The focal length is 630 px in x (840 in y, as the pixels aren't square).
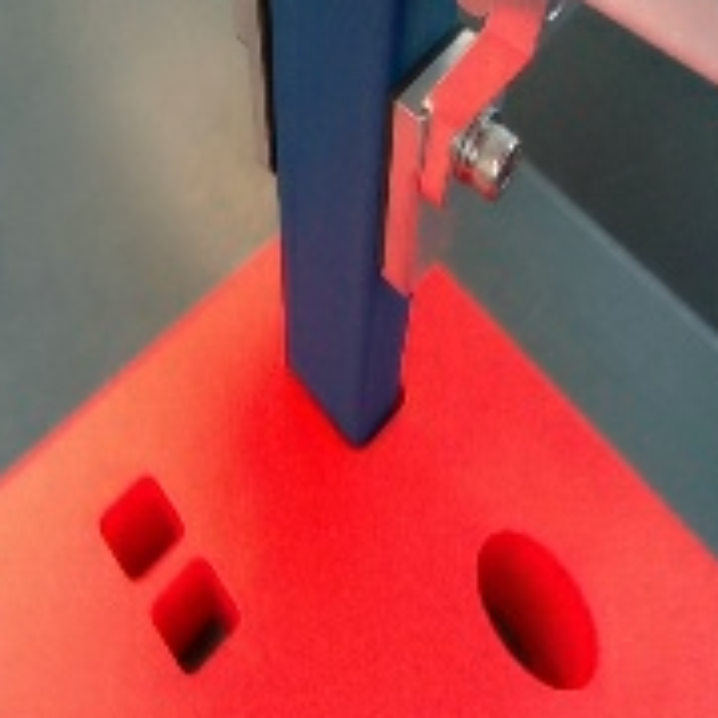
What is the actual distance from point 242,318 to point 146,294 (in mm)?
78

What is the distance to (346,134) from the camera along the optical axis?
0.415ft

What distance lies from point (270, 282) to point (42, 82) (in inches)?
7.16

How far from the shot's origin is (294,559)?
177mm

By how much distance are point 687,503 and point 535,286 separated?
0.089m

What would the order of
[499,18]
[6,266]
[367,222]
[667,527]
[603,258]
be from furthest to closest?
[603,258]
[6,266]
[667,527]
[367,222]
[499,18]

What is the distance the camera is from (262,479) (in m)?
0.186

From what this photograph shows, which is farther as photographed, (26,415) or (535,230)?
(535,230)

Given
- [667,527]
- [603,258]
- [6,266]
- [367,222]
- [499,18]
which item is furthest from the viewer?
[603,258]

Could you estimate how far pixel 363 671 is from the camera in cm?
16.8

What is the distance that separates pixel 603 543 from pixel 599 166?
157 mm

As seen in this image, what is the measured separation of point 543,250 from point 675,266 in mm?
58

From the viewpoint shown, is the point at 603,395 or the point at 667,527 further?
the point at 603,395

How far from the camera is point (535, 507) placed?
7.57 inches

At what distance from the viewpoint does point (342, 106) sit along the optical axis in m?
0.123

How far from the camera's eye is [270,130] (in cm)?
14.9

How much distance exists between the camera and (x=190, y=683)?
6.35 inches

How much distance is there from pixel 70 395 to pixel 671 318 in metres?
0.261

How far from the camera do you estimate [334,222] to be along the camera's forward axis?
14.4 cm

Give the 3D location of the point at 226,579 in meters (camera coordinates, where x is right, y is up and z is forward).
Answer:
(-0.037, -0.046, 0.173)

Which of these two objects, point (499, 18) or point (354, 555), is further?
point (354, 555)

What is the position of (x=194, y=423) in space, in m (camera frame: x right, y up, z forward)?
(-0.050, -0.015, 0.190)

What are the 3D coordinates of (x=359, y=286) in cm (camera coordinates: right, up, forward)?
(0.0, 1.3, 14.9)
